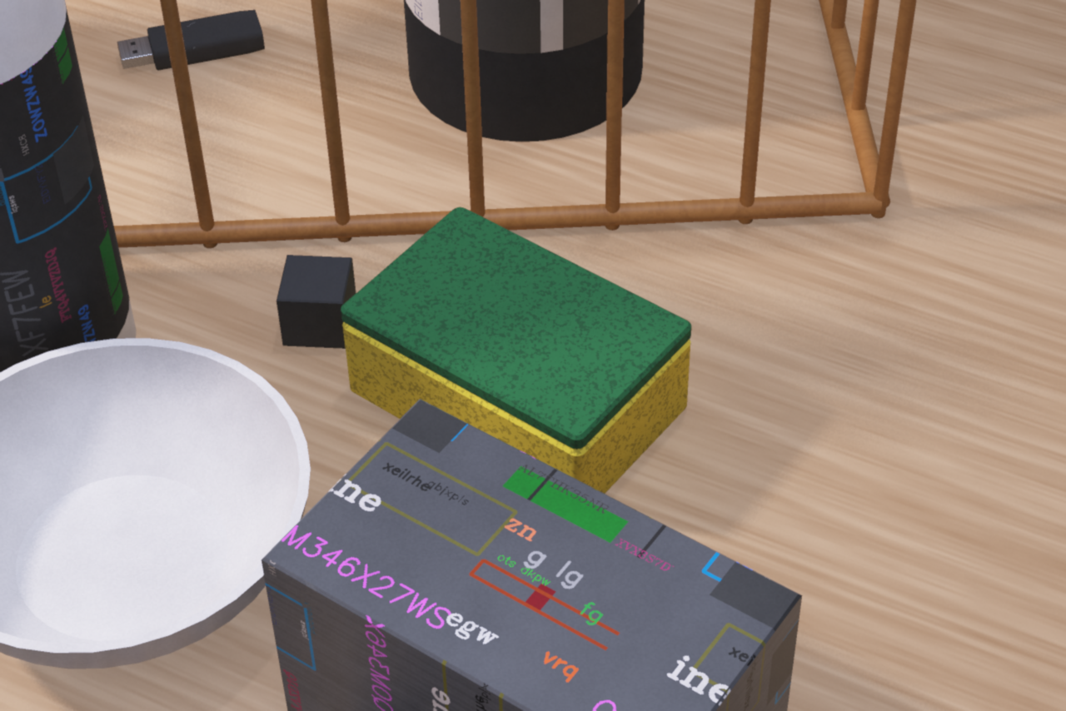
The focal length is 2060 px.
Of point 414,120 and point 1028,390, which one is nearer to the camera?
point 1028,390

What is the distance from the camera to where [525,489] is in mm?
535

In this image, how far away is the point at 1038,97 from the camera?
0.758 metres

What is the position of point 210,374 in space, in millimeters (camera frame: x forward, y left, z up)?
(625, 98, -6)

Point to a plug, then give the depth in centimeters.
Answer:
[197, 40], 77.4 centimeters

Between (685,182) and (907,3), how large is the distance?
0.373ft

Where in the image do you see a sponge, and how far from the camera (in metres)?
(519, 348), 0.620 metres

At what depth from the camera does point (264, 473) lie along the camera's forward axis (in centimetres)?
61.6

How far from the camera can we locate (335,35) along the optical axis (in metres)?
0.791

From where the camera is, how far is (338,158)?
0.683 m

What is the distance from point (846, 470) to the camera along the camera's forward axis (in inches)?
24.99

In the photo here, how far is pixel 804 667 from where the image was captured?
584mm

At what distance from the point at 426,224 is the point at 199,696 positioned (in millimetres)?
197

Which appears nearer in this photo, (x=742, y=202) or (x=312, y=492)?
(x=312, y=492)

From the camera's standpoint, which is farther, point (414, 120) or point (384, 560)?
point (414, 120)

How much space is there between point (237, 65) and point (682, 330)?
24.3 cm

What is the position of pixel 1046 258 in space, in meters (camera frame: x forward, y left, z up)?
(0.699, -0.174, 0.033)

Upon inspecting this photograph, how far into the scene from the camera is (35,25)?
565 millimetres

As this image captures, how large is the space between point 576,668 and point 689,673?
0.027m
